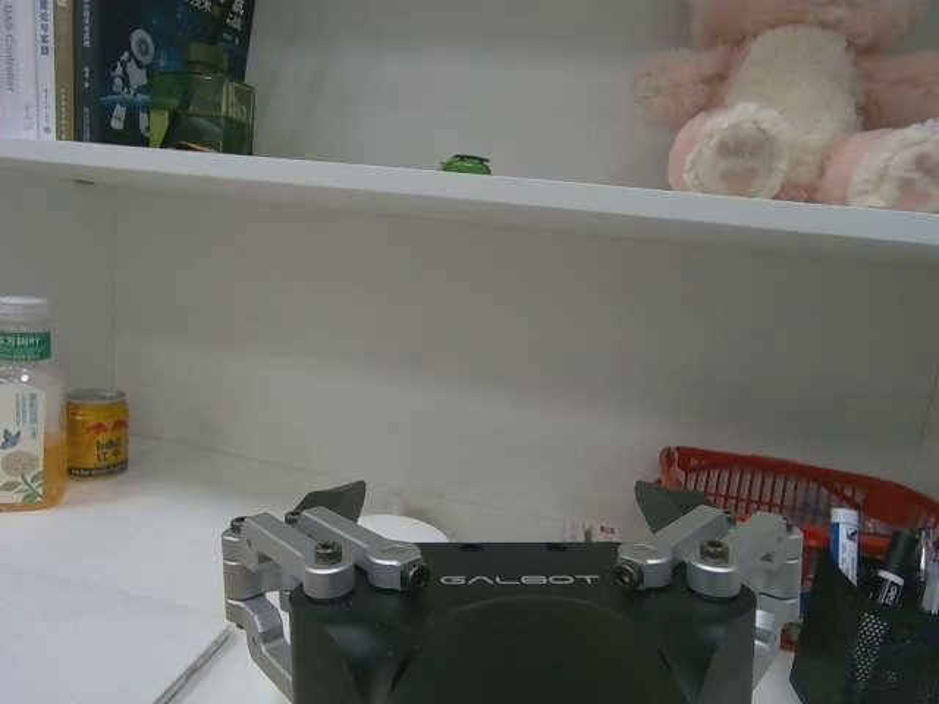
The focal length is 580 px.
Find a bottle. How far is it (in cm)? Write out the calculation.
Location: (31, 380)
Endpoints: (33, 298), (33, 509)
Size in pixels = 509 - 298 = 211 px
True size ≈ 20.6 cm
Distance = focal length * true size / size in pixels = 580 * 20.6 / 211 = 56.6 cm
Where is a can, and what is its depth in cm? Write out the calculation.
Location: (99, 417)
Endpoints: (97, 389), (97, 475)
Size in pixels = 475 - 389 = 86 px
True size ≈ 9.7 cm
Distance = focal length * true size / size in pixels = 580 * 9.7 / 86 = 65.4 cm
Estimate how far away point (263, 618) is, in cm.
15.8
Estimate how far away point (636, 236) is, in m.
0.562
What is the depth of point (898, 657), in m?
0.354
